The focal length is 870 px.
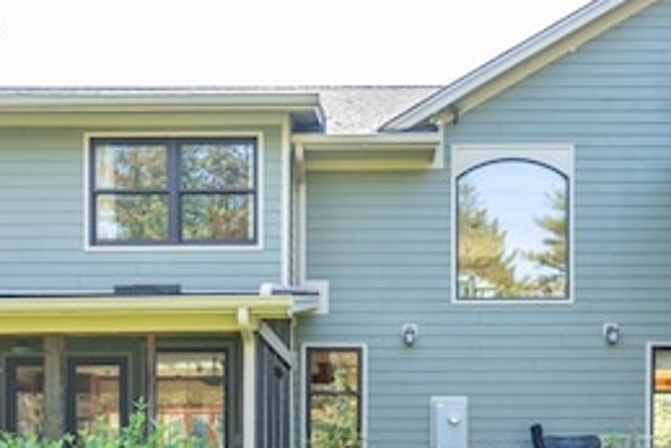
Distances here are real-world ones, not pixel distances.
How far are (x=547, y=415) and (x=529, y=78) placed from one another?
13.9 ft

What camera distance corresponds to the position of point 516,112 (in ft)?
37.0

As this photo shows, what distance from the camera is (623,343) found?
10831 millimetres

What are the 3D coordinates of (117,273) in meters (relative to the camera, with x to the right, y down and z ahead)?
(-2.50, 0.59, 10.09)

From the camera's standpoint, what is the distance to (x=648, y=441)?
10.4 metres

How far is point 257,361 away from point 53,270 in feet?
9.90

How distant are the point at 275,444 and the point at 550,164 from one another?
193 inches

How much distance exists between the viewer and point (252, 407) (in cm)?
800

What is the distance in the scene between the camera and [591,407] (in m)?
10.7

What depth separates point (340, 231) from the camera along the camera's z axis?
11.1m

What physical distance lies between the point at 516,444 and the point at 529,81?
455 centimetres

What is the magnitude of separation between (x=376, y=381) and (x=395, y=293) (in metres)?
1.13

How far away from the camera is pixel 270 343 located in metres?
9.16

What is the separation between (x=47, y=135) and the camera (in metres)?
10.4

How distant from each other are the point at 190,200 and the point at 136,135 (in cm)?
98

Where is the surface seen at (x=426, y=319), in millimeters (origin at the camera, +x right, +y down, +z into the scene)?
(1146, 1232, 10947)

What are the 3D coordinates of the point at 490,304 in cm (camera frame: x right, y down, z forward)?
(196, 104, 1096)

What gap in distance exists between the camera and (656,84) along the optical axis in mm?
11201
